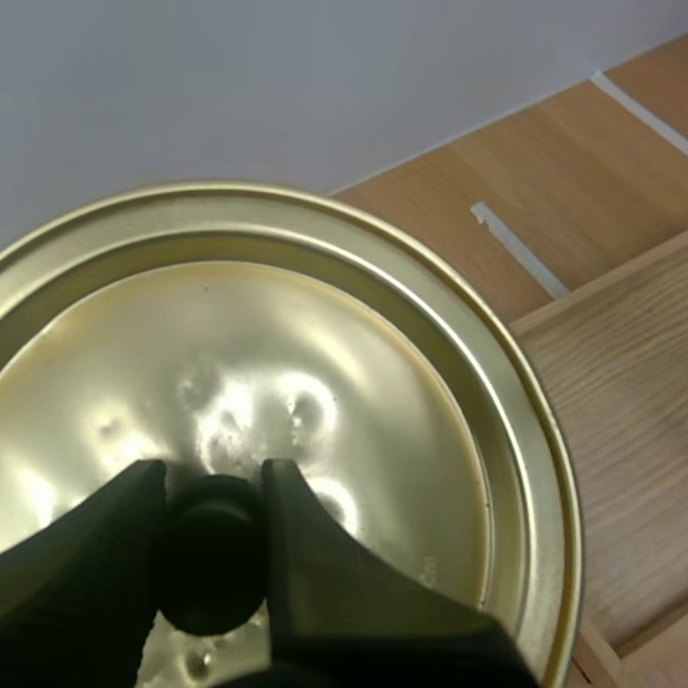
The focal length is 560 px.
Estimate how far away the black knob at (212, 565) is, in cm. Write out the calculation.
Actual size ≈ 3.2 cm
Edge pixels: (206, 635), (221, 476)
Size in the image = √((221 - 206)² + (635 - 476)²) = 160 px
Distance from the camera = focal length × actual size / size in the image = 560 × 3.2 / 160 = 11.2 cm
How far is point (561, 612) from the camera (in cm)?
12.7
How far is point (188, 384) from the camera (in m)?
0.139
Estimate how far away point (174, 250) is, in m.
0.139
